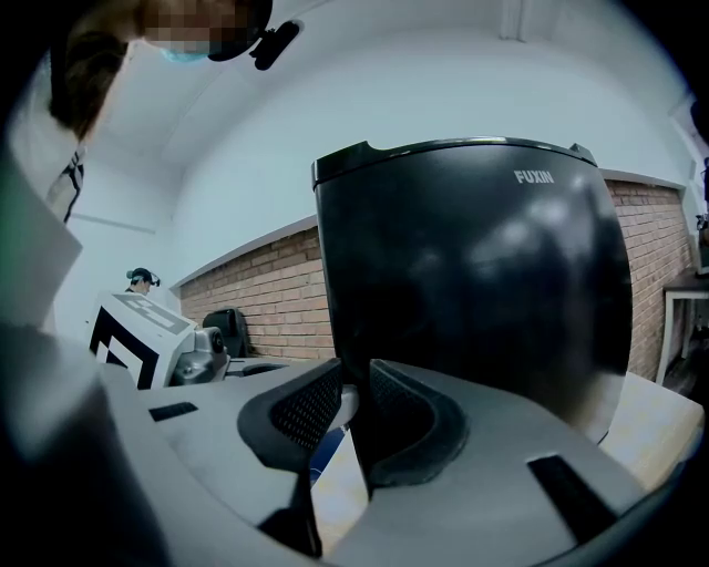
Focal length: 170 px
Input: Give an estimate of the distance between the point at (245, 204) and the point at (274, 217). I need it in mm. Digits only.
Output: 298
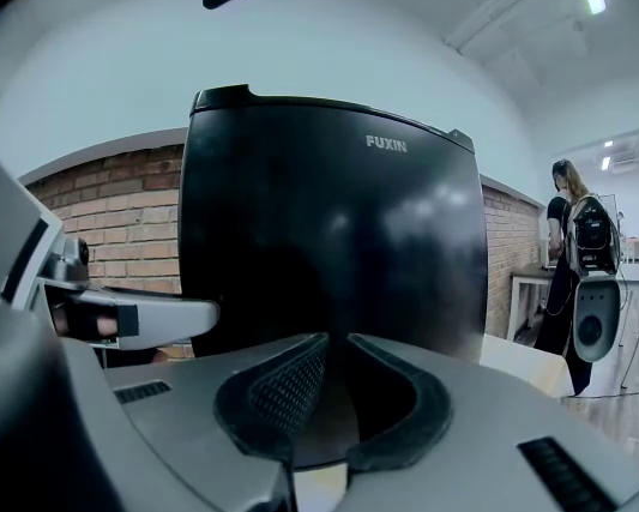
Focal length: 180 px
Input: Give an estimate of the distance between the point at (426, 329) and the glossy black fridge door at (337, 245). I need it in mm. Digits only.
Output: 139
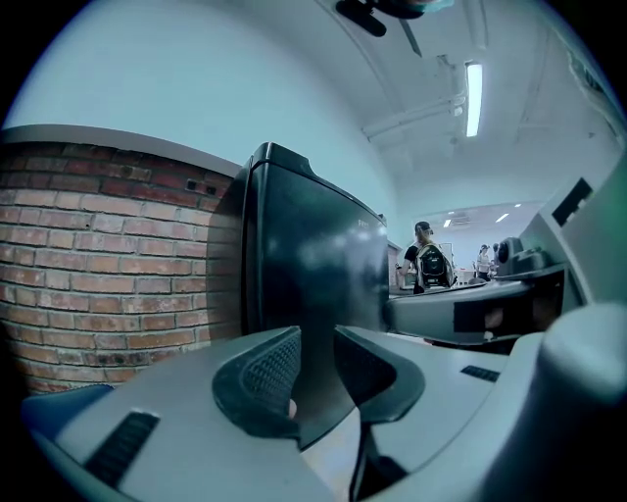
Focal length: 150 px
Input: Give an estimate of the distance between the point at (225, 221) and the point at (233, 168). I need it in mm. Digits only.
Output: 360
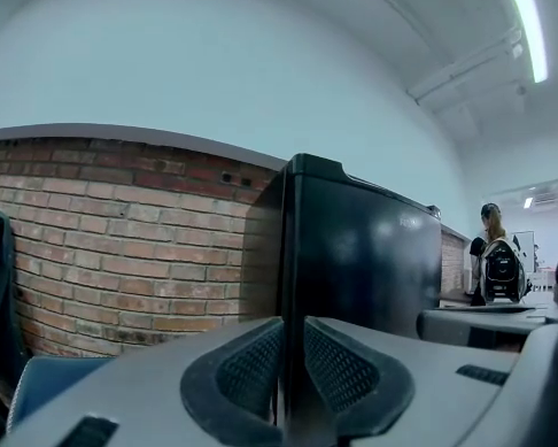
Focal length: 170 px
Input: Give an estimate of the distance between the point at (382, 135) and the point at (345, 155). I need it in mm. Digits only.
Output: 444
